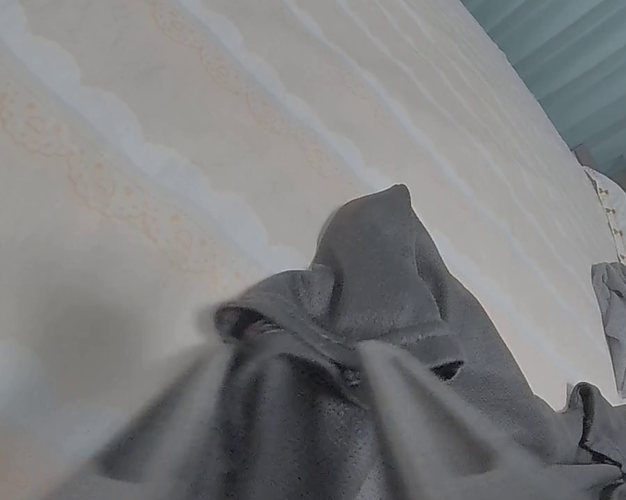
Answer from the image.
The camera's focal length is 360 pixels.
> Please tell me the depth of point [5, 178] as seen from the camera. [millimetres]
Maybe 75mm.
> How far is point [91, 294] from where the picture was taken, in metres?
0.084m from the camera.
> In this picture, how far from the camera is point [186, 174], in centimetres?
11.3cm.
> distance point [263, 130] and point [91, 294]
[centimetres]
About 9.2cm, straight-line.
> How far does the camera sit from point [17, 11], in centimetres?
I'd estimate 8.1cm.
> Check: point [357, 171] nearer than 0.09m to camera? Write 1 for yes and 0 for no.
0
